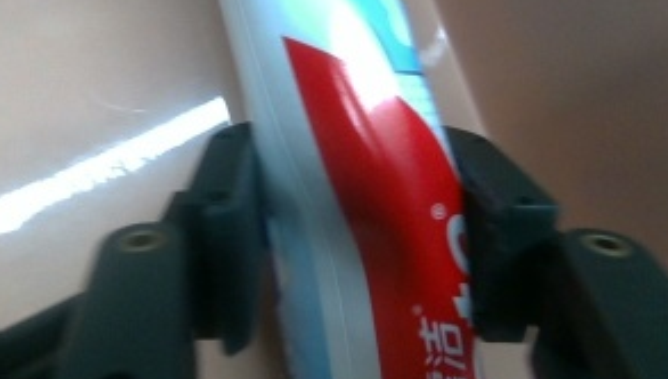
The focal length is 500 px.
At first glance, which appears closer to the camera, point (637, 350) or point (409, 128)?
point (637, 350)

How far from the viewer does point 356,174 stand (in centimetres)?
8.9

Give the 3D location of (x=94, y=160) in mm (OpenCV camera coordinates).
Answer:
(-54, -6, 110)

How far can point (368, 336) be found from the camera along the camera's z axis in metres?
0.09

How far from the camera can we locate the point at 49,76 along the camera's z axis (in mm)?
108

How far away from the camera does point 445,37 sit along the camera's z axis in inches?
5.24

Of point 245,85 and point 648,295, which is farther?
point 245,85

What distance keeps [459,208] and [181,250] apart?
0.05 m

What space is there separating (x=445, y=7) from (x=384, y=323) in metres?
0.09

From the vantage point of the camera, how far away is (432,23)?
0.13 m

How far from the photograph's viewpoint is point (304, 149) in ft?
0.30

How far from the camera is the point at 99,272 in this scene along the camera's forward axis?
0.07 m

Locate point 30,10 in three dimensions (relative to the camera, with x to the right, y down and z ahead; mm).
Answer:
(-68, -40, 108)

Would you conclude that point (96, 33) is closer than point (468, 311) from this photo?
No

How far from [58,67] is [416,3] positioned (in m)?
0.09

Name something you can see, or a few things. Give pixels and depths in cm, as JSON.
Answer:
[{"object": "toothpaste tube", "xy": [377, 238], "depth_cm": 9.0}]

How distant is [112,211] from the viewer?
111 millimetres

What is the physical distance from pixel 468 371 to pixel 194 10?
0.323ft
